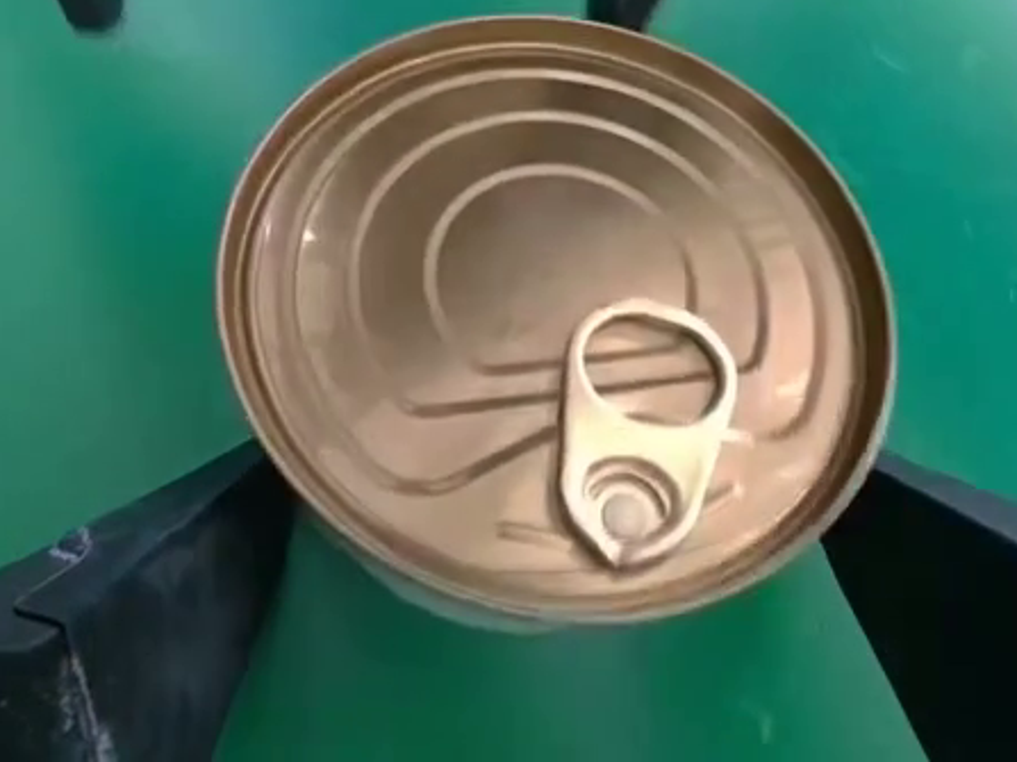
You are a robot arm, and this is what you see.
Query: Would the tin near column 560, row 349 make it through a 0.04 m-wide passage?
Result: No.
